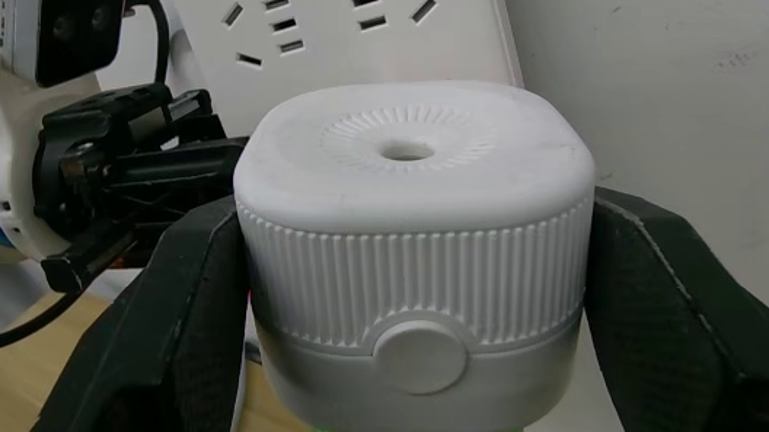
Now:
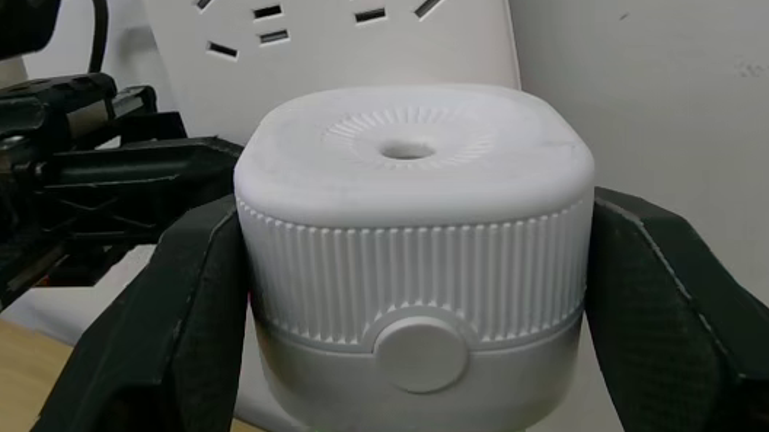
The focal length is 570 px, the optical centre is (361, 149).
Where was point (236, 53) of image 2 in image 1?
[261, 62]
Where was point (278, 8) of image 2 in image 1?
[293, 21]
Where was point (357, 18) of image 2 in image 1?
[361, 25]
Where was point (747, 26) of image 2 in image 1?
[734, 11]
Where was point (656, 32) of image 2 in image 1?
[648, 20]
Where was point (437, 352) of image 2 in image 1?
moved
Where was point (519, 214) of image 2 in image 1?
moved
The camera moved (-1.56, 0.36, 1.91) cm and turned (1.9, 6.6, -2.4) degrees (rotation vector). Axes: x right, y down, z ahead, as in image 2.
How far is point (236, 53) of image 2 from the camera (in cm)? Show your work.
In image 1: (261, 62)
Lens distortion: small
With the camera's turn undone = (261, 62) rotated by (-1.9, -6.6, 2.4) degrees = (196, 74)
Parallax in x = 196 - 236 = -40 px
Pixels from centre = 196 - 361 = -165 px
Depth = (focal length * move right - pixels from centre * move ahead) / parallax = (570 * (-1.56) - (-165) * 1.91) / (-40) = (-889.2 - (-315.15)) / (-40) = -574.05 / (-40) = 14.4 cm
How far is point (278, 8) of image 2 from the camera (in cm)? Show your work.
In image 1: (293, 21)
Lens distortion: small
With the camera's turn undone = (293, 21) rotated by (-1.9, -6.6, 2.4) degrees = (231, 34)
Parallax in x = 231 - 278 = -47 px
Pixels from centre = 231 - 361 = -130 px
Depth = (focal length * move right - pixels from centre * move ahead) / parallax = (570 * (-1.56) - (-130) * 1.91) / (-47) = (-889.2 - (-248.3)) / (-47) = -640.9 / (-47) = 13.6 cm
